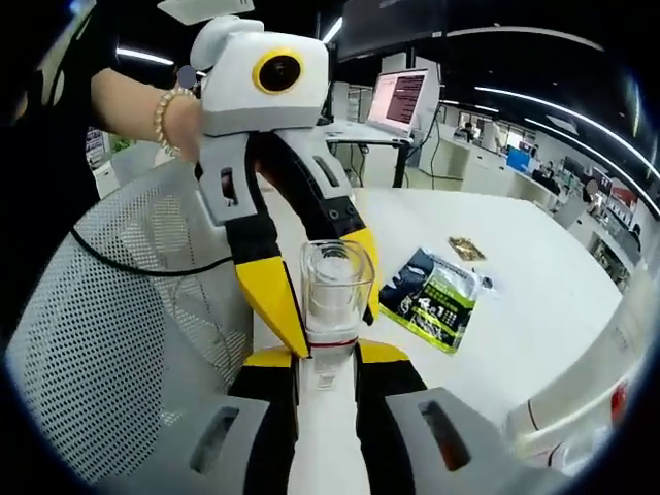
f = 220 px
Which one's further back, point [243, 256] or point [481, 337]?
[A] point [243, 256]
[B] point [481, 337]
B
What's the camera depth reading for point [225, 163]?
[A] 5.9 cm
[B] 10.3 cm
B
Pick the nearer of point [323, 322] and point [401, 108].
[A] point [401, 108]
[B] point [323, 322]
B
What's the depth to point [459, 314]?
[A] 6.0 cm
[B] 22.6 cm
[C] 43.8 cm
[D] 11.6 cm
B
